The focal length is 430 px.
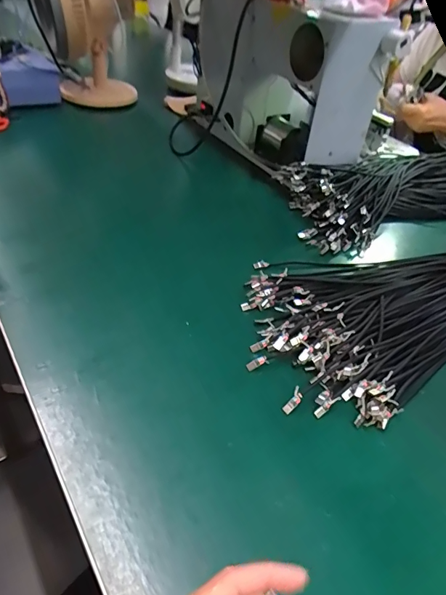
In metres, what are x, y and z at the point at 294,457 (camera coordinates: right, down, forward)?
(0.068, 0.151, 0.404)

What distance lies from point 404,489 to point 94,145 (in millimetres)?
1018

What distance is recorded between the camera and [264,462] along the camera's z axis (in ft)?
1.300

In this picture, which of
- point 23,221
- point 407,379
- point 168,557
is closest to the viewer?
point 168,557

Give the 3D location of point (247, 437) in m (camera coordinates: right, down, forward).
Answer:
(0.024, 0.135, 0.412)

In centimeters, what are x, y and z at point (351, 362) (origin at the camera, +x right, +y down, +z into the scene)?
(14.2, 7.2, 47.0)

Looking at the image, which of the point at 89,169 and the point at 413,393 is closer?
the point at 413,393

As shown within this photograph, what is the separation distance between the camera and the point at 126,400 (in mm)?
436

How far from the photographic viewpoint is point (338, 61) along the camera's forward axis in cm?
67.5

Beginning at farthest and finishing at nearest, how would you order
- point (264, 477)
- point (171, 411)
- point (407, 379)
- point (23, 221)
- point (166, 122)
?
point (166, 122) > point (23, 221) > point (407, 379) > point (171, 411) > point (264, 477)

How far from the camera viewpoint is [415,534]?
35.8cm

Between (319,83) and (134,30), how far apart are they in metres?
1.780

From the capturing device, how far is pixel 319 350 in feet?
1.589

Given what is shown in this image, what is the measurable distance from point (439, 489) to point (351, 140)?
0.631 meters

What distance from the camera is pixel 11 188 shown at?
94.9cm

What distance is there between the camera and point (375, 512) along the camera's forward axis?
1.217 ft

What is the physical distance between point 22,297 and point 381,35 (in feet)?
2.206

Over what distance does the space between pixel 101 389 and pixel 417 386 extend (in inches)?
13.59

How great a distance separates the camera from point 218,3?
81.0cm

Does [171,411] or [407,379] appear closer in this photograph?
[171,411]

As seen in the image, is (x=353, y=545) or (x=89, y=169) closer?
(x=353, y=545)

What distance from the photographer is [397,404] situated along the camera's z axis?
448mm

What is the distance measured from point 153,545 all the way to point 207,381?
17.1cm
